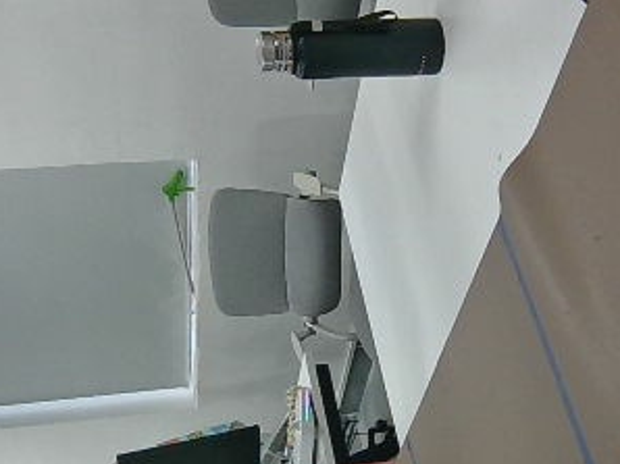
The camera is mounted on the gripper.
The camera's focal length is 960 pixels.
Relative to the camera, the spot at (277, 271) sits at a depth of 319.7 centimetres.
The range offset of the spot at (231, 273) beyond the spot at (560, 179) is 246.0 centimetres.
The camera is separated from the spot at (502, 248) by 78.8 centimetres.
